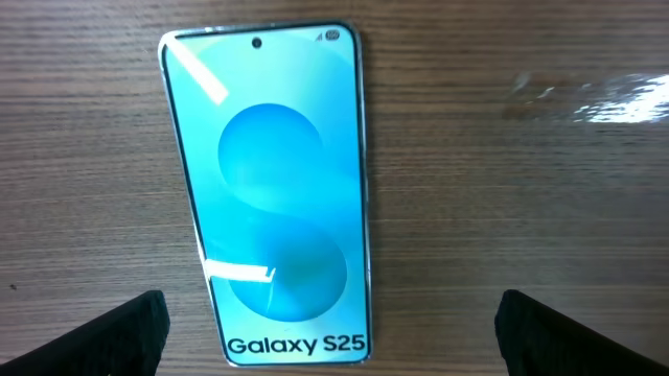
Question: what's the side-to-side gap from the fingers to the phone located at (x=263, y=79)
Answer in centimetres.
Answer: Left 2.5 centimeters

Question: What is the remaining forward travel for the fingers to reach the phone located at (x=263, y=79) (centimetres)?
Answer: Around 5.5 centimeters

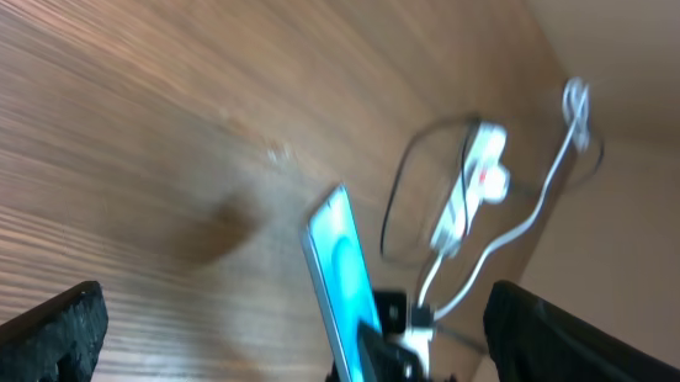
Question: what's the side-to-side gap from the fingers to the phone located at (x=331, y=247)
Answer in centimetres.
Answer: Right 2.2 centimeters

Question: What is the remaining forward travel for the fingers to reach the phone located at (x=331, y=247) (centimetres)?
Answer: Around 13.8 centimeters

